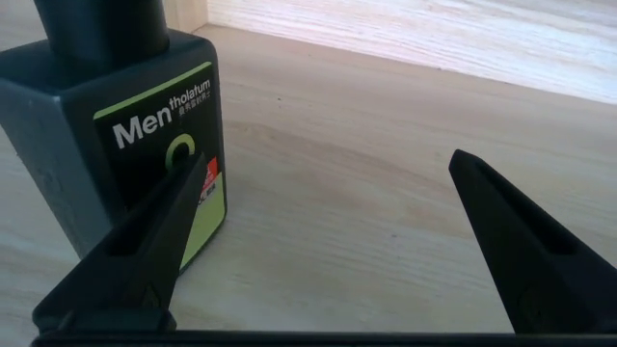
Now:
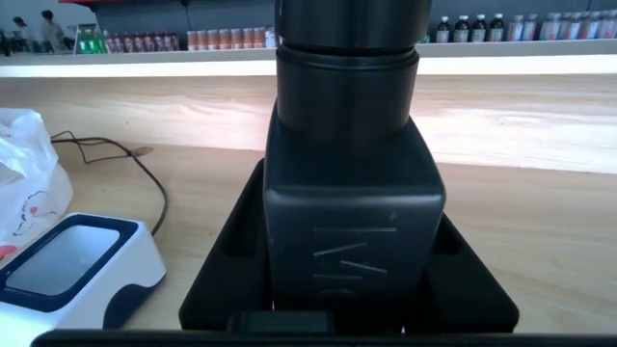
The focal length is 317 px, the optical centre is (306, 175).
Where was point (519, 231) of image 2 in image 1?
[411, 125]
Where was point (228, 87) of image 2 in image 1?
out of view
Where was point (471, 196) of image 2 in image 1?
[375, 86]
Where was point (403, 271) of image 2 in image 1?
on the gripper
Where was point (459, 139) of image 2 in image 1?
[378, 21]
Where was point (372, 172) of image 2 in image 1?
on the gripper
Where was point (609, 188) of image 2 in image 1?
[522, 99]
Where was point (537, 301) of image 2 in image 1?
[399, 191]
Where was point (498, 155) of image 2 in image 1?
[420, 50]
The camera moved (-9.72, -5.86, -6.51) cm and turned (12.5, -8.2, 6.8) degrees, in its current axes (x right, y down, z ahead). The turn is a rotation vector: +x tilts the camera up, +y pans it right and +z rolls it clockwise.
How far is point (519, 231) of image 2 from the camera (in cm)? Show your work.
In image 1: (411, 125)
Lens distortion: small
With the camera's turn undone = (411, 125) rotated by (-12.5, 8.2, -6.8) degrees = (459, 178)
Parallax in x = 459 - 519 = -60 px
Pixels from centre = 459 - 306 = 153 px
Depth = (focal length * move right - pixels from centre * move ahead) / parallax = (317 * (-9.72) - 153 * (-6.51)) / (-60) = (-3081.24 - (-996.03)) / (-60) = -2085.21 / (-60) = 34.8 cm
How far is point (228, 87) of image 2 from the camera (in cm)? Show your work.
In image 1: out of view, so can't triangulate
Depth: about 51.0 cm
